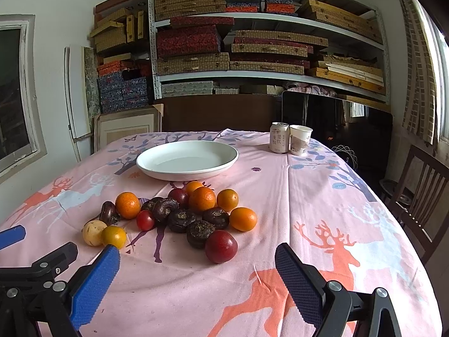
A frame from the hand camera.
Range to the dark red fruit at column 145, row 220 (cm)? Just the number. 28.5
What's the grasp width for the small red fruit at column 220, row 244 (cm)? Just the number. 3.9
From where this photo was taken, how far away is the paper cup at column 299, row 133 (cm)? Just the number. 49.4
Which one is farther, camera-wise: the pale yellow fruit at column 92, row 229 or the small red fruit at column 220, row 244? pale yellow fruit
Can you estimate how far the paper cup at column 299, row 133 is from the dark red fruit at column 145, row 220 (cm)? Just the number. 47.8
